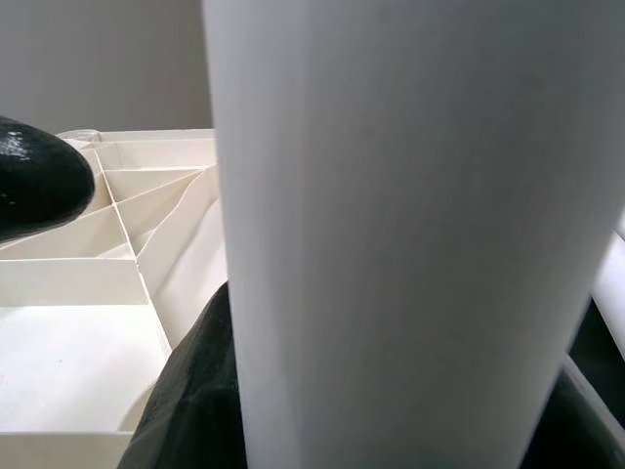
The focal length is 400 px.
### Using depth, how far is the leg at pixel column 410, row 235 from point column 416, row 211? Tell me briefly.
Somewhere around 3 mm.

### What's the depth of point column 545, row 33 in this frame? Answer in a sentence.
It's about 42 mm away.

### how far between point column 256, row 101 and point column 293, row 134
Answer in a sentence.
It's about 6 mm.

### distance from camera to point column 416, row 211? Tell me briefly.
Close to 49 mm.

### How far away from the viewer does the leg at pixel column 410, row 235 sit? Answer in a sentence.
The camera is 50 mm from the leg at pixel column 410, row 235.

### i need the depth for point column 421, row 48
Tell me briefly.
Close to 43 mm.

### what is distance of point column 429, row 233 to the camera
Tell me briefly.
50 mm or so.

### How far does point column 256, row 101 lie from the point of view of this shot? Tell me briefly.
Around 50 mm.

